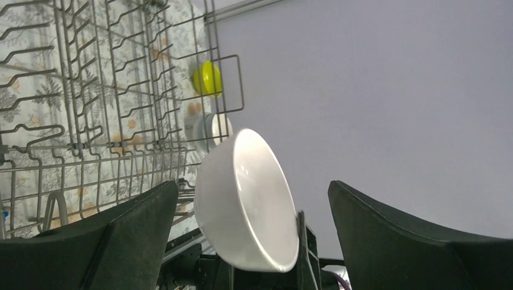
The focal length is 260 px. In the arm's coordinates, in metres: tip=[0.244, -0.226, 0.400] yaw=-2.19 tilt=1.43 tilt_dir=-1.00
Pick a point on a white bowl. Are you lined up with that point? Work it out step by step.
White bowl: at (230, 191)
Going straight down, the gripper lands at: (232, 181)
Gap right in the image ≈ 0.005 m
Gap up in the image ≈ -0.005 m
Image right, in the arm's axes = (cos(yaw), sin(yaw)) = (cos(-2.19), sin(-2.19)) = (-0.580, -0.814)
Image up, in the arm's axes = (-sin(yaw), cos(yaw)) = (0.814, -0.580)
Move = gap right · image right + gap up · image up = 0.005 · (-0.580, -0.814) + (-0.005) · (0.814, -0.580) = (-0.007, -0.001) m
Goal = tip + move = (0.244, -0.226) + (-0.007, -0.001) = (0.237, -0.227) m
Distance to move = √((-0.007)² + (-0.001)²) = 0.007 m
Lined up (within 0.02 m)? 0.007 < 0.02, so yes
